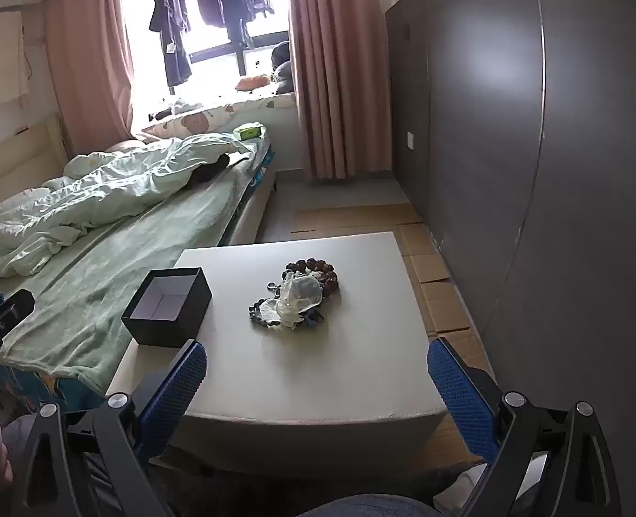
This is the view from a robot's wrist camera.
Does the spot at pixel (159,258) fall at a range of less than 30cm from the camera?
no
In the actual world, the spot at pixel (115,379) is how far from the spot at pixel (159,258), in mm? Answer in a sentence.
The spot at pixel (115,379) and the spot at pixel (159,258) are 314mm apart.
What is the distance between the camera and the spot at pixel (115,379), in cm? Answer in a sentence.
In camera coordinates, the spot at pixel (115,379) has a depth of 31cm.
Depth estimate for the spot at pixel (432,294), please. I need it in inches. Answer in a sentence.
From the lens, the spot at pixel (432,294) is about 39in away.
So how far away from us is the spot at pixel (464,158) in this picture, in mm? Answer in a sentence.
In camera coordinates, the spot at pixel (464,158) has a depth of 836mm.
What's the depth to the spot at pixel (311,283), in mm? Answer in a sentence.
The estimated depth of the spot at pixel (311,283) from the camera is 394mm.
